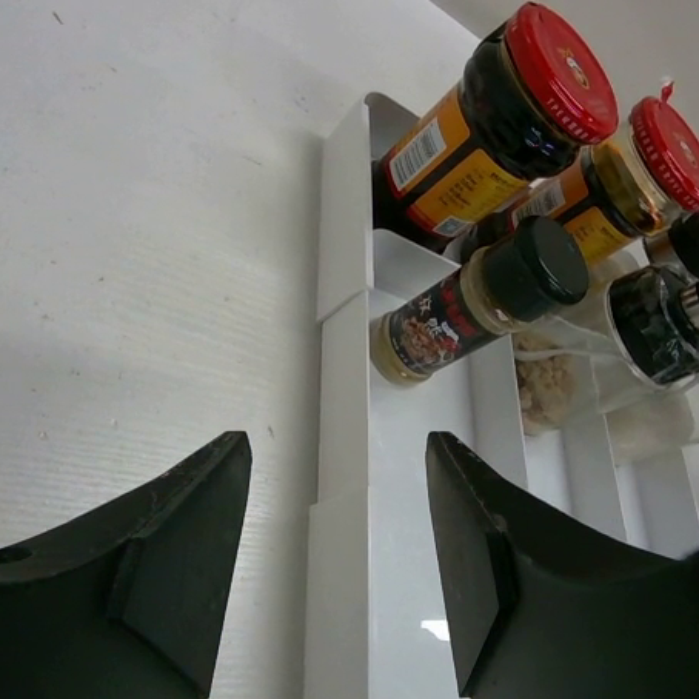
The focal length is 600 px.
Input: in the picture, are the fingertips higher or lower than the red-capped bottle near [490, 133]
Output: Lower
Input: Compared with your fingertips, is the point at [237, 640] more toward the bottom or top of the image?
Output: Bottom
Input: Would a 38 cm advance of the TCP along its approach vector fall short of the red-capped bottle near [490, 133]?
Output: No
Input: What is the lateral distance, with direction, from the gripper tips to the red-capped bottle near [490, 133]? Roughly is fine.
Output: 6 cm to the right
